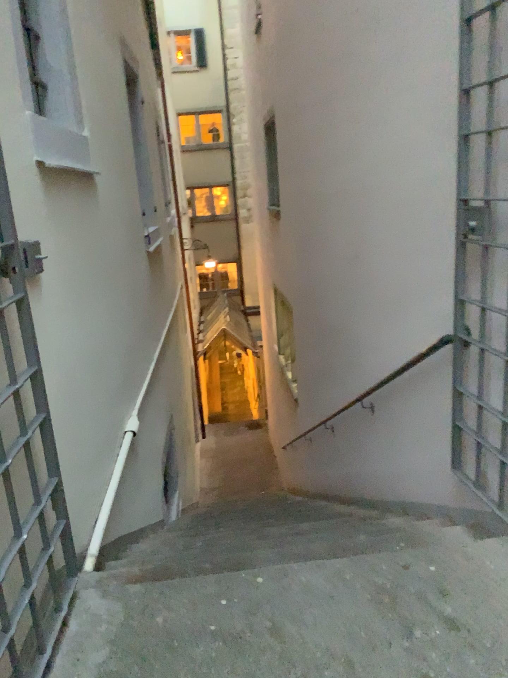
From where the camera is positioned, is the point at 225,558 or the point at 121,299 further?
the point at 121,299

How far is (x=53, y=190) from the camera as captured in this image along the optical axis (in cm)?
227

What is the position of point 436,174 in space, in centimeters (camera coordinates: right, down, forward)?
(79, -68, 240)

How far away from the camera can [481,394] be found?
217 cm

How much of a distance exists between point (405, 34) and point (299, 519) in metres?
2.59

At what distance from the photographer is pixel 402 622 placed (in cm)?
162

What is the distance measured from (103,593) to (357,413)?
2777 mm

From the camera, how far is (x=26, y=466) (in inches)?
61.9

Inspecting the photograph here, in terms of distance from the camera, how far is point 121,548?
2746 mm

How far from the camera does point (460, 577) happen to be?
1780mm

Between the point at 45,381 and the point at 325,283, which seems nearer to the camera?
the point at 45,381

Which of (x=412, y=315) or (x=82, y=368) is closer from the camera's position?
(x=82, y=368)

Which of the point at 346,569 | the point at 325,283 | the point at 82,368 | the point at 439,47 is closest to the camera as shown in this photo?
the point at 346,569

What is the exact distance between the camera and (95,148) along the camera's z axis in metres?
3.30

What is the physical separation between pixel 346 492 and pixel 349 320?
1557 mm

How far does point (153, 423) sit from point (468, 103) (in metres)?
3.24

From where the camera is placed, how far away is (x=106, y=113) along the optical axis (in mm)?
3664

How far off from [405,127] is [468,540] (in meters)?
1.90

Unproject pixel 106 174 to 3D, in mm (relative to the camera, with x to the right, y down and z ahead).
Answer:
(-920, -979, 3471)

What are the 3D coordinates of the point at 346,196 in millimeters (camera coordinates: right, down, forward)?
(655, -946, 3875)

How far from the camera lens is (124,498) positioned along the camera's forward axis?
3.70 m

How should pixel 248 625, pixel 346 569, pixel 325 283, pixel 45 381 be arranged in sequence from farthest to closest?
pixel 325 283
pixel 45 381
pixel 346 569
pixel 248 625

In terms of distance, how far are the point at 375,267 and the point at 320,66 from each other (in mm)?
1743
